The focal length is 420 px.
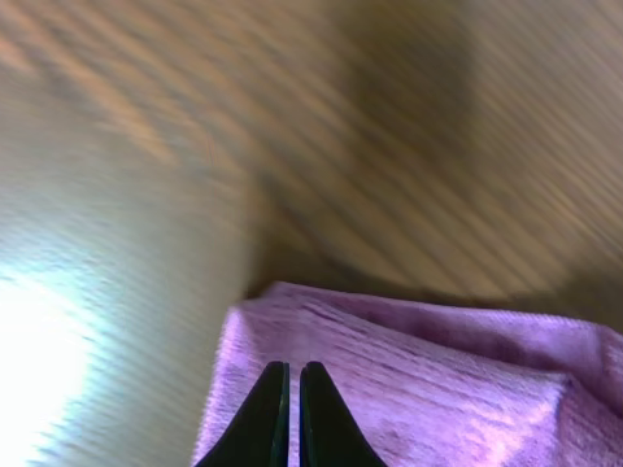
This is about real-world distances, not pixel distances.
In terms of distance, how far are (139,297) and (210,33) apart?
114 millimetres

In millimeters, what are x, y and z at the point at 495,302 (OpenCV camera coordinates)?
(93, 35, 218)

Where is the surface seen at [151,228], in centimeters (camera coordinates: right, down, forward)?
(-6.6, -0.2, 17.2)

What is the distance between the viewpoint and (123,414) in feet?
0.57

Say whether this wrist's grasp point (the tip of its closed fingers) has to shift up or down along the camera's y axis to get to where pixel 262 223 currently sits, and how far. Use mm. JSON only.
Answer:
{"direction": "up", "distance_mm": 38}

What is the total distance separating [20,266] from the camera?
0.16 m

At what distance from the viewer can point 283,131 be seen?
184 millimetres

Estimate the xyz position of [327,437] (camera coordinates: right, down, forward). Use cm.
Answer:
(0.2, 3.0, 6.1)

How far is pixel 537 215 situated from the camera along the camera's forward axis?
0.22 meters

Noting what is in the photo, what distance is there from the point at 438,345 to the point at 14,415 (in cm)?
18.6

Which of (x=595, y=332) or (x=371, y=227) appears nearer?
(x=371, y=227)

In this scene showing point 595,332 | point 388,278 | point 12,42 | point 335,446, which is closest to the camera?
point 335,446

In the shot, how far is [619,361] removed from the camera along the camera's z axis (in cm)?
23.5

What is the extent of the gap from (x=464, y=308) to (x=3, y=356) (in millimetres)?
204

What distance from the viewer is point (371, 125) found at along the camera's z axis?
195 mm

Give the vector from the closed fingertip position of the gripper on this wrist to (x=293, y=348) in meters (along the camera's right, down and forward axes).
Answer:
(-0.003, 0.017, 0.090)

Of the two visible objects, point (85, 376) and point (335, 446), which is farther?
point (85, 376)

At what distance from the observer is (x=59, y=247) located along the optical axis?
6.39 inches

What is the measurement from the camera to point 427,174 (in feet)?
0.67

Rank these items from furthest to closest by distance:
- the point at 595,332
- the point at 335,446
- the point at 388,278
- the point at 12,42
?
the point at 595,332 → the point at 388,278 → the point at 12,42 → the point at 335,446

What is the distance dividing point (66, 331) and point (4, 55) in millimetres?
110

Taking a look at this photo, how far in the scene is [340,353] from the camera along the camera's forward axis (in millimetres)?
191

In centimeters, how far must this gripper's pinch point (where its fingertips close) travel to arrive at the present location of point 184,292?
9.6

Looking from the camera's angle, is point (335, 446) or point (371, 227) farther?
point (371, 227)

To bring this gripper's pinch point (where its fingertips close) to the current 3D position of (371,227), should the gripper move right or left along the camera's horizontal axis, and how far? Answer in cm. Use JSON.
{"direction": "right", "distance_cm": 3.3}

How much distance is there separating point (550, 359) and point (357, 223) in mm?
128

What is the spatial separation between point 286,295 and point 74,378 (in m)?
0.09
